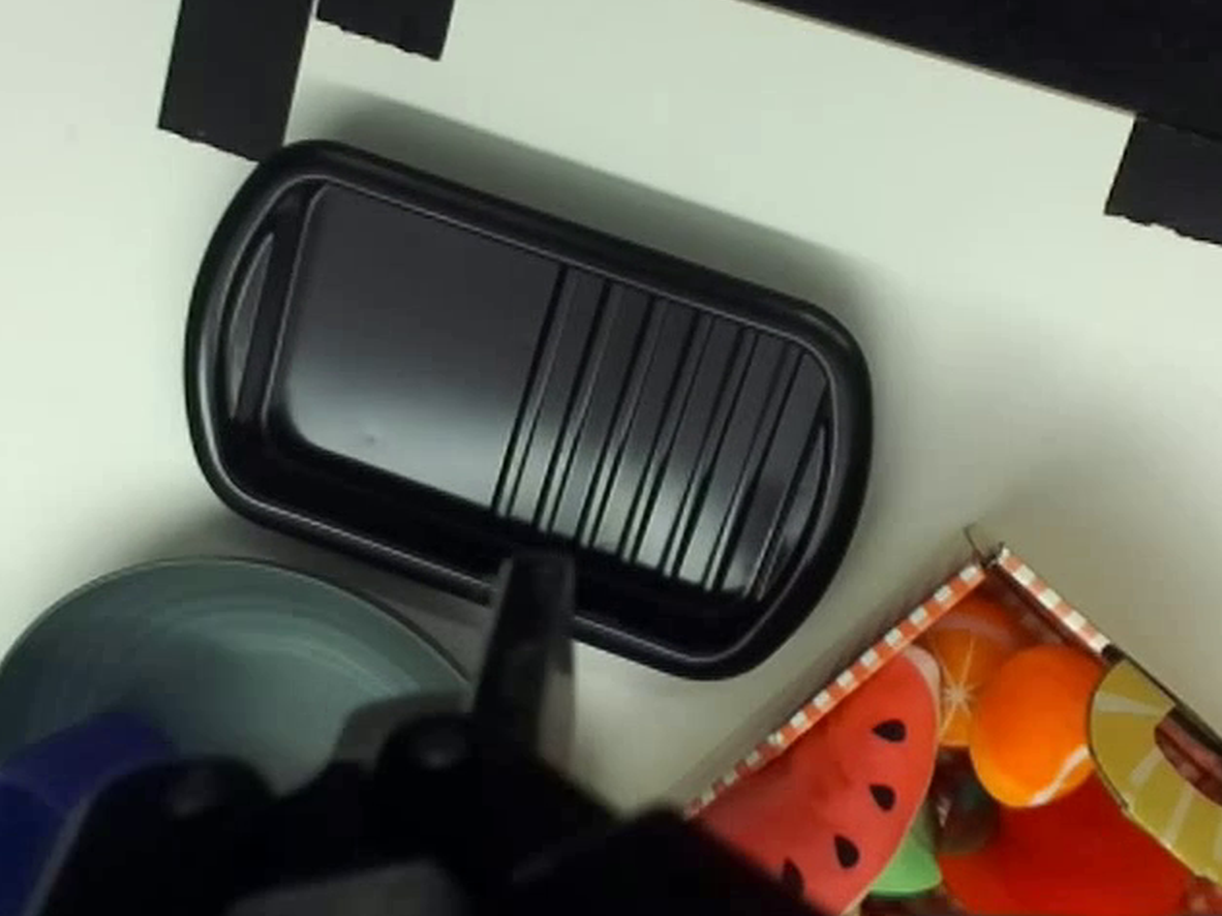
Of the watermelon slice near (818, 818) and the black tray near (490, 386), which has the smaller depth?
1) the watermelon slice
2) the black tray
1
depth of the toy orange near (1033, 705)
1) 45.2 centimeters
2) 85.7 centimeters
1
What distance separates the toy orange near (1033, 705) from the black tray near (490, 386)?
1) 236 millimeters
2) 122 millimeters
1
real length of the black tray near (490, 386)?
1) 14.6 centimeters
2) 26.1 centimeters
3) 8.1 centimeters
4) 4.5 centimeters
2
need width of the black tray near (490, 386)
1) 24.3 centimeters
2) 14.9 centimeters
2
